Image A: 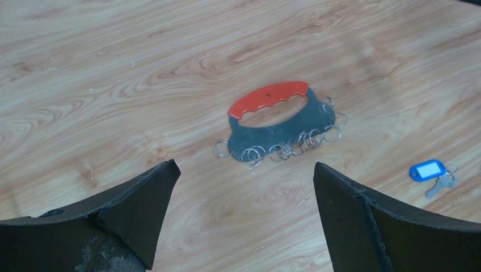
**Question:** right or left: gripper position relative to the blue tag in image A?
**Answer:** left

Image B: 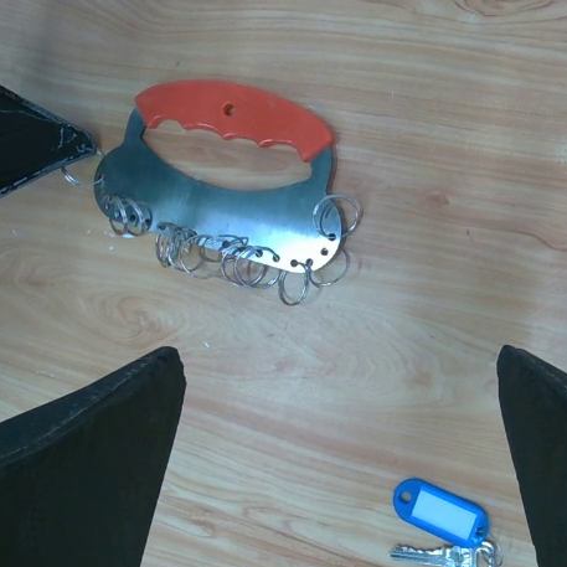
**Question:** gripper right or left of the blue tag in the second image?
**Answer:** left

